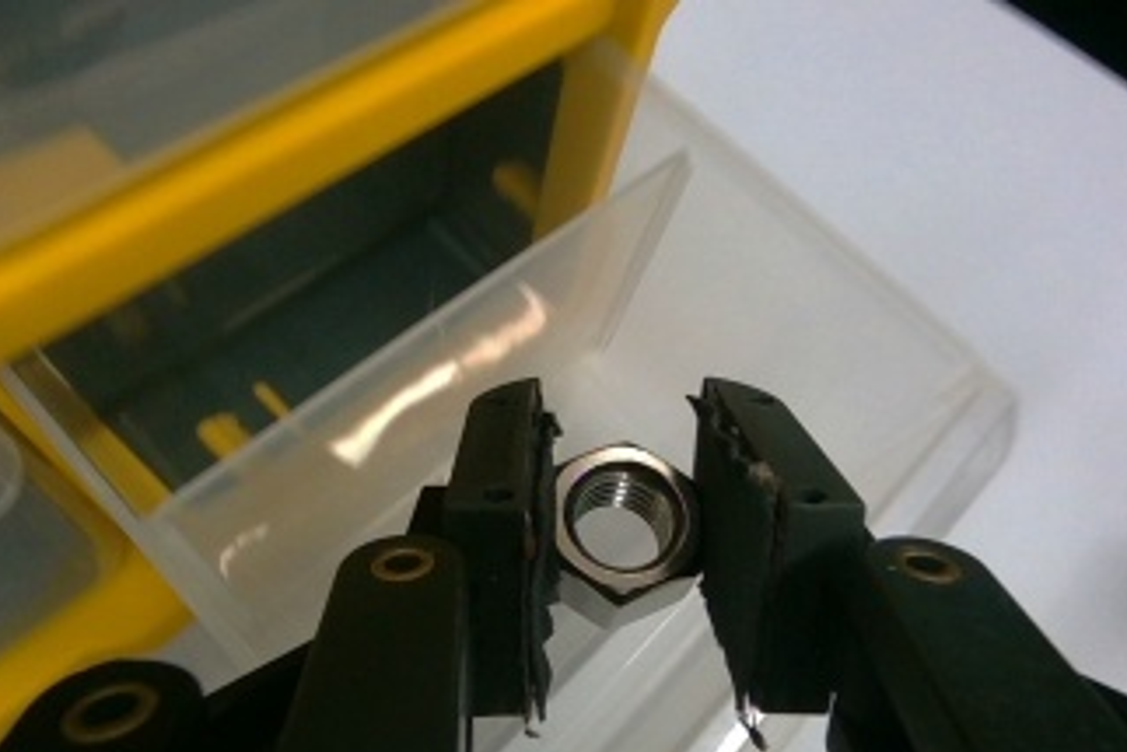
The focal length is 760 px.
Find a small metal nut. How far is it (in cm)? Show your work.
Pixel: (617, 477)
Edges: (624, 445), (624, 620)
Size in pixels = 620 − 445 = 175 px
True size ≈ 2.1 cm
Distance = focal length × true size / size in pixels = 760 × 2.1 / 175 = 9.1 cm
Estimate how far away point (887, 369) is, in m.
0.142
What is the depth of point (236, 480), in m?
0.109
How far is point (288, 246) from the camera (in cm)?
20.3
